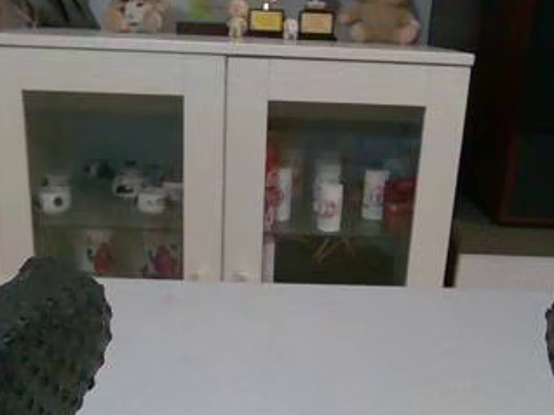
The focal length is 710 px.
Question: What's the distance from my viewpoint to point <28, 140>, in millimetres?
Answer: 1016 millimetres.

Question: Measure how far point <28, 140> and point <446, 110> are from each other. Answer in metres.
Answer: 0.60 metres.

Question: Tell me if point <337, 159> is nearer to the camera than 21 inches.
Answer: No.

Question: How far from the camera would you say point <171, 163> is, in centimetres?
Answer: 105 centimetres.

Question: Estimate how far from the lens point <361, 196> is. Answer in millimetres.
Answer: 1090 millimetres.

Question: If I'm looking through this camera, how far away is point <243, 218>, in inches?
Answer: 41 inches.

